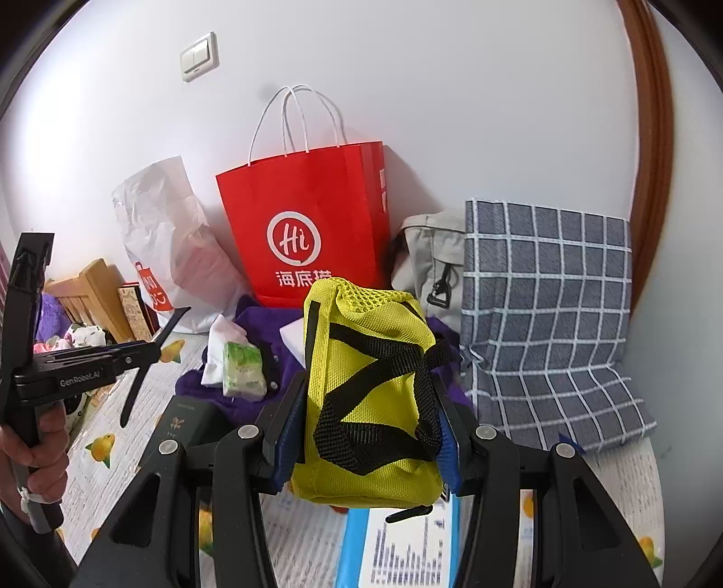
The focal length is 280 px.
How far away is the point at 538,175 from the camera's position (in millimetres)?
350

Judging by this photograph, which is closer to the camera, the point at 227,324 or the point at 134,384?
the point at 134,384

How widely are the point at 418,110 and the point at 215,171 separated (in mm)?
386

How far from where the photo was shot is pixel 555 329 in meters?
0.296

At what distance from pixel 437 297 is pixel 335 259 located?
0.498 feet

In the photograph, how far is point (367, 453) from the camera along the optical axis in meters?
0.088

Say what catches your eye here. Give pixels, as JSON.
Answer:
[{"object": "yellow mesh pouch", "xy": [371, 398]}, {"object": "blue-and-white box", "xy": [402, 547]}]

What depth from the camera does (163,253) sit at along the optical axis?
346 millimetres

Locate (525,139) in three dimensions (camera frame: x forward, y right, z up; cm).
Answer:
(32.0, 24.4, 26.1)

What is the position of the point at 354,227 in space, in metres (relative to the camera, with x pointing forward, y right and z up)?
(0.353, -0.017, 0.105)

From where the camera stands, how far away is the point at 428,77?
296mm

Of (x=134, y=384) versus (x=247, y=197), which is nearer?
(x=134, y=384)

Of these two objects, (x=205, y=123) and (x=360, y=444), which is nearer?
(x=360, y=444)

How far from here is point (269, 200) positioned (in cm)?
34.8

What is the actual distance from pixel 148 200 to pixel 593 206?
2.410ft

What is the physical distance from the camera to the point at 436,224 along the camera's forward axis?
333 mm

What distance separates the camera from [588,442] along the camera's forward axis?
203mm

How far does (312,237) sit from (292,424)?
0.323 m
